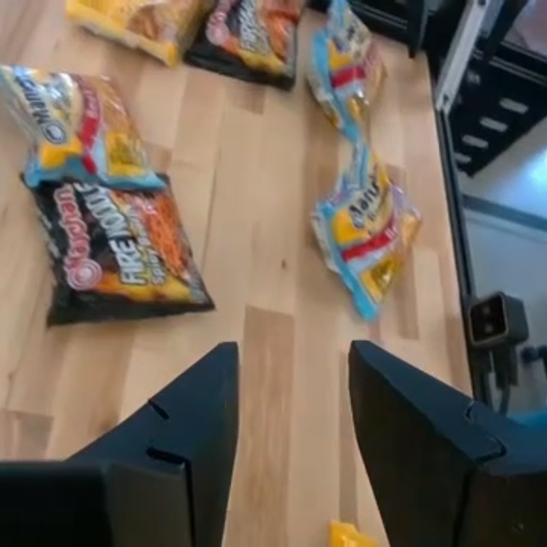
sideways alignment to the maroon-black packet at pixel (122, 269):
10.1 cm to the left.
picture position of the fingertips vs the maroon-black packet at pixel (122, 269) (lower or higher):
Lower.
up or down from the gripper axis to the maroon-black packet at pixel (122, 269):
Down.
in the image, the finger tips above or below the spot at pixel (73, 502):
Above.
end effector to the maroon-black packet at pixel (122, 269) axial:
23.7 cm.
